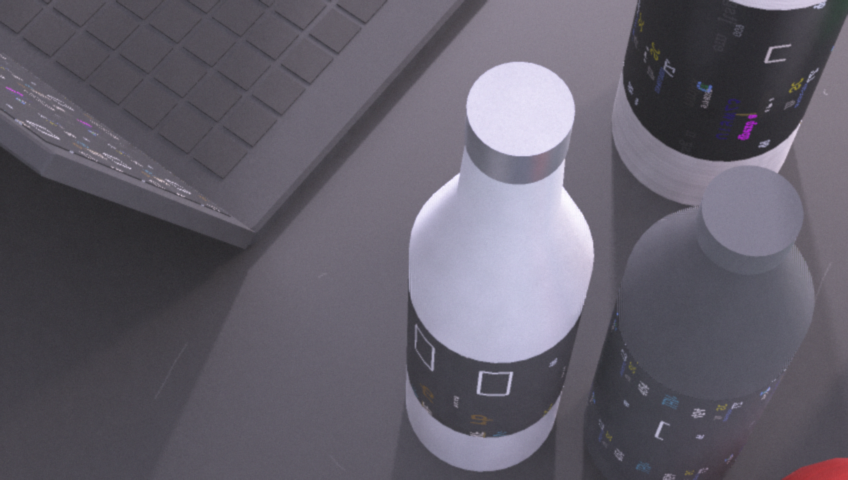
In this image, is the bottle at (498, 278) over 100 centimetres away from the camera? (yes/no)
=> No.
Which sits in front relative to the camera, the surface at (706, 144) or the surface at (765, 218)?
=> surface at (765, 218)
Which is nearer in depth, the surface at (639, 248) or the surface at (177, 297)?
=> surface at (639, 248)
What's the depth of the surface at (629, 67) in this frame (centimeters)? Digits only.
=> 69.6
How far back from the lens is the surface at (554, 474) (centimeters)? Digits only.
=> 68.3
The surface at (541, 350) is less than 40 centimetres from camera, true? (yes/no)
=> No.
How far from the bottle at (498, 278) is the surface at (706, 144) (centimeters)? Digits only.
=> 17.8
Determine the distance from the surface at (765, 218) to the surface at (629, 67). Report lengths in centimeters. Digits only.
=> 19.0
